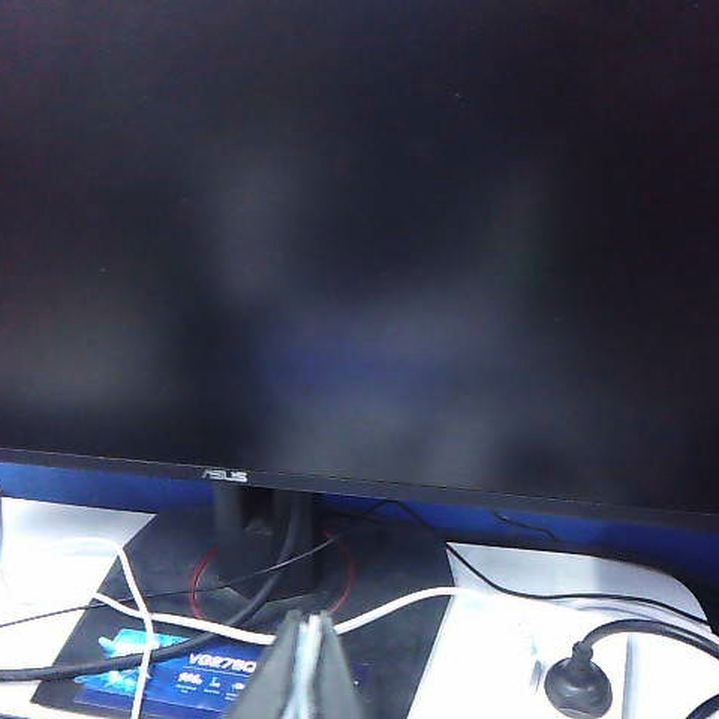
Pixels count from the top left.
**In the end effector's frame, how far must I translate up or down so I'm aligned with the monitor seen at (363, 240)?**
1.9 in down

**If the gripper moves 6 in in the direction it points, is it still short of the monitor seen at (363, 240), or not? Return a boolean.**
True

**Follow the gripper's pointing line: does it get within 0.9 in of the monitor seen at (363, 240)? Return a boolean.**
False

